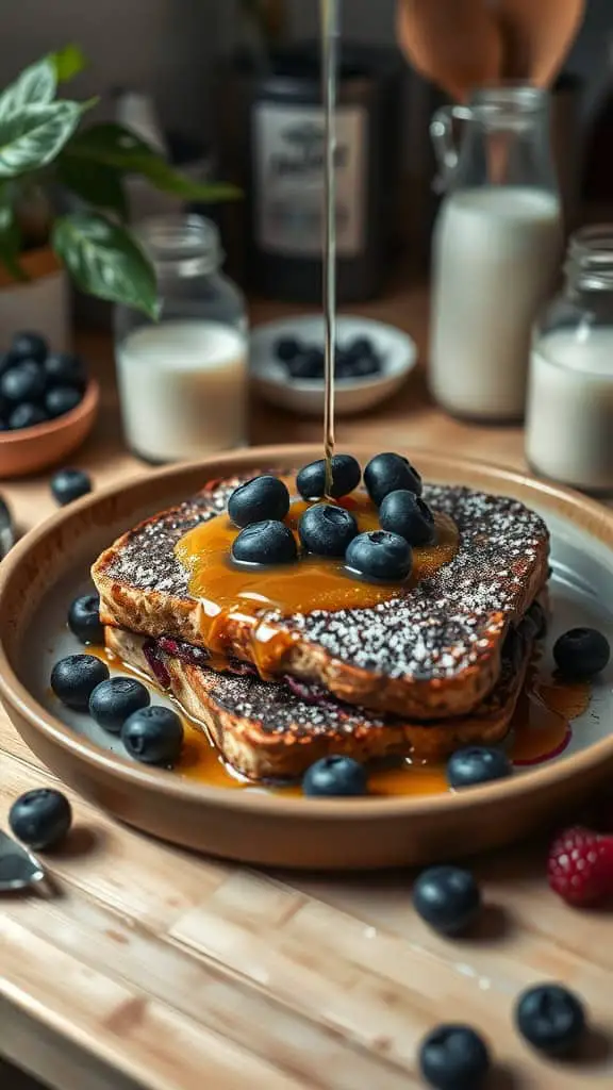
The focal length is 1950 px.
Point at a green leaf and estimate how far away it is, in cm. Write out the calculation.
Position in the image: (142, 163)
Opposite edges: (77, 136), (231, 199)
Apparent size = sqrt((231 - 77)^2 + (199 - 136)^2) = 166 px
Actual size ≈ 6.8 cm
Distance from the camera = focal length * actual size / apparent size = 1950 * 6.8 / 166 = 79.9 cm
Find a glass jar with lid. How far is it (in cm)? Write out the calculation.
Position in the image: (184, 348)
Opposite edges: (180, 459), (186, 215)
Apparent size = sqrt((186 - 180)^2 + (459 - 215)^2) = 244 px
Actual size ≈ 9.7 cm
Distance from the camera = focal length * actual size / apparent size = 1950 * 9.7 / 244 = 77.5 cm
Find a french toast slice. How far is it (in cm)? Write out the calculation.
Position in the image: (357, 643)
Opposite edges: (98, 591), (520, 614)
Apparent size = sqrt((520 - 98)^2 + (614 - 591)^2) = 423 px
Actual size ≈ 13.3 cm
Distance from the camera = focal length * actual size / apparent size = 1950 * 13.3 / 423 = 61.3 cm
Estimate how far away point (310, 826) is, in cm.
55.7
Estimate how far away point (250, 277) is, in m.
0.95
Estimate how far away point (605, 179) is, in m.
0.96
